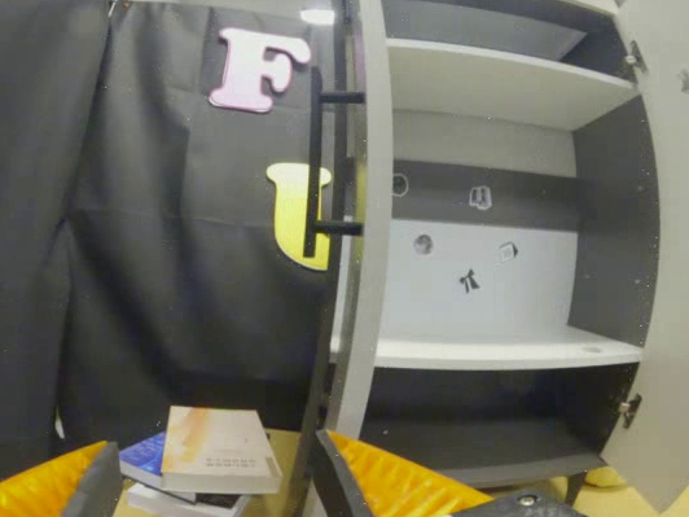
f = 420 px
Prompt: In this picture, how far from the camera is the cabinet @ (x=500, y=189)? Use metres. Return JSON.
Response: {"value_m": 0.79}

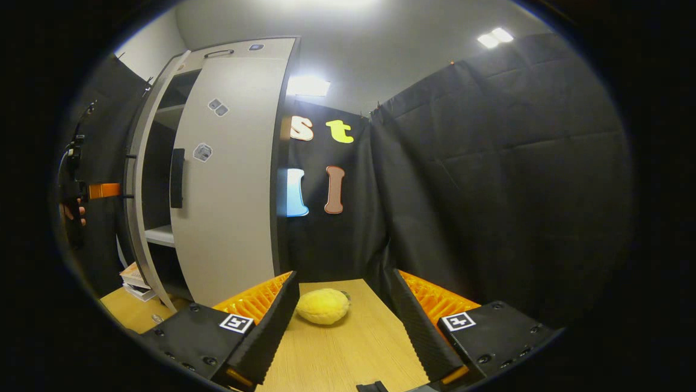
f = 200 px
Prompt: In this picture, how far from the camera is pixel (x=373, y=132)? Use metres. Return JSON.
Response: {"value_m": 1.35}

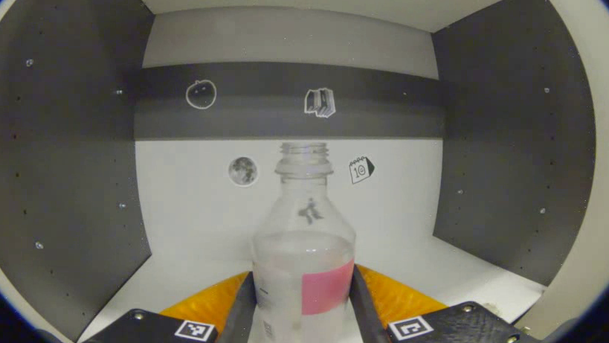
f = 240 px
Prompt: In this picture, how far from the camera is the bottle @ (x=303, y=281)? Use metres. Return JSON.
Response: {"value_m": 0.12}

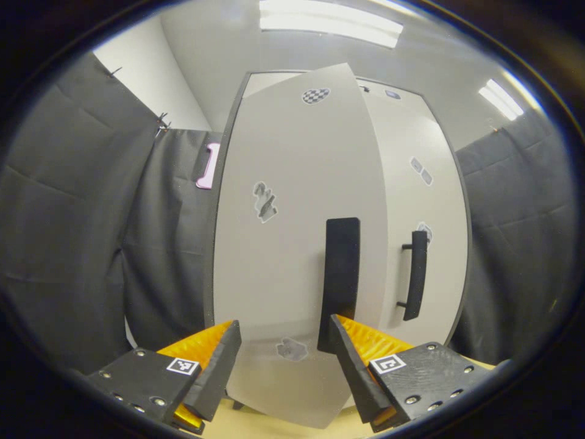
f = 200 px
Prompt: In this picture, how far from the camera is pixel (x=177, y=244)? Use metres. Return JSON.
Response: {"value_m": 0.66}

